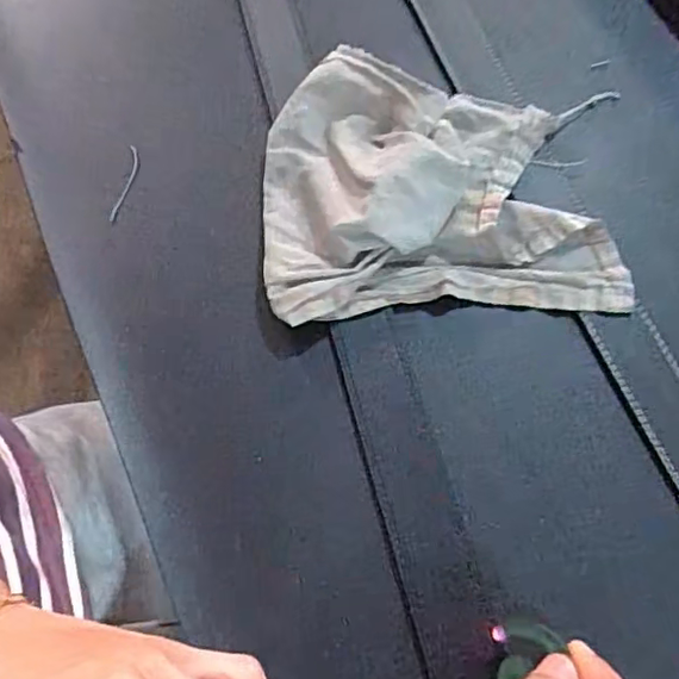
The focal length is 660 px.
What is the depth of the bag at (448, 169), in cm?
35.1
